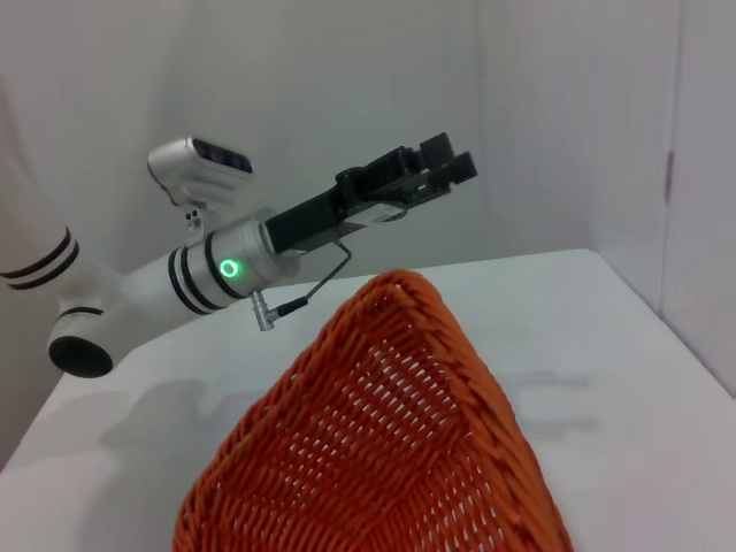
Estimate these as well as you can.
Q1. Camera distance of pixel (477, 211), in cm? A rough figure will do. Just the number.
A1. 115

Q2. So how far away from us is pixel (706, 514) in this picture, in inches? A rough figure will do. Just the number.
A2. 18

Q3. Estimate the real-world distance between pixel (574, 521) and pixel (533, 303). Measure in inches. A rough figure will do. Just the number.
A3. 12

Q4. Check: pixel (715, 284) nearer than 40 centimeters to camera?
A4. nope

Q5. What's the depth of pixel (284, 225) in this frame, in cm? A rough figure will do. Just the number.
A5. 51

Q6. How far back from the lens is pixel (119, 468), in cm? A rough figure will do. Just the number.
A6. 60

